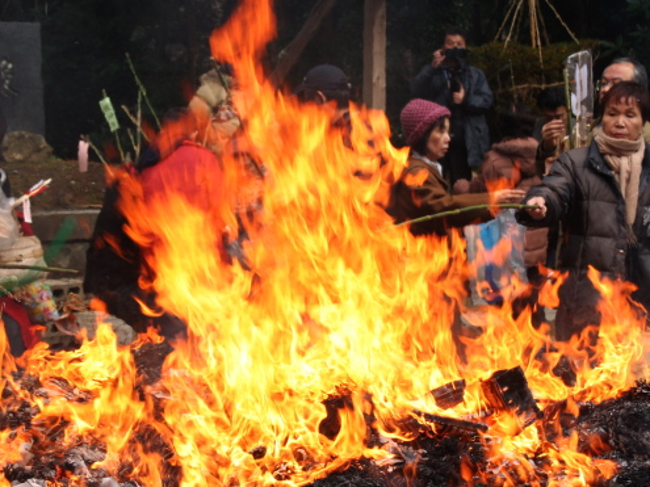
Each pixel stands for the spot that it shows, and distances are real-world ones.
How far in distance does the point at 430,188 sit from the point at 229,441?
8.41 feet

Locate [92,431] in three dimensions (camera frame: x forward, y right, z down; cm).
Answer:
(396, -111, 90)

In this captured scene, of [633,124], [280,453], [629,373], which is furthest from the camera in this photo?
[633,124]

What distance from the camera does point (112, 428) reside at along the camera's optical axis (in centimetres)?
399

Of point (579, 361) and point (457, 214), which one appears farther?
point (457, 214)

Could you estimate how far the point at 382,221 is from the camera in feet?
18.3

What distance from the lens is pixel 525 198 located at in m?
5.34

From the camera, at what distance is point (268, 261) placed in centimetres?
523

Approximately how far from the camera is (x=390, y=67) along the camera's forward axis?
15.0 meters

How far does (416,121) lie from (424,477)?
3.00m

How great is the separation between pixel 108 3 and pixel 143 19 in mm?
682

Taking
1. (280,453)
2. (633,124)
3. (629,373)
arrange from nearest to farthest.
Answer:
1. (280,453)
2. (629,373)
3. (633,124)

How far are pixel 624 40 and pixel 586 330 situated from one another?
9388mm

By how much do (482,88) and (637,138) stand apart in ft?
12.6

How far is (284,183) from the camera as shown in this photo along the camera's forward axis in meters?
5.40

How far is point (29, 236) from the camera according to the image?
626cm

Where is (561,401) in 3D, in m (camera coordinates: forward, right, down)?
(4.15, 1.14, 0.76)

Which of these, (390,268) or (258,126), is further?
(258,126)

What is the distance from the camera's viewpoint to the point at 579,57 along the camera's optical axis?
664 cm

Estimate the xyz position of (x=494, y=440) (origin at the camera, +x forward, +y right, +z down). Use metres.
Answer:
(3.68, 0.73, 0.85)

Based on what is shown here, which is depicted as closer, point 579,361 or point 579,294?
point 579,361

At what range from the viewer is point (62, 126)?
15.1 m

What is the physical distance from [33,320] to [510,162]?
406cm
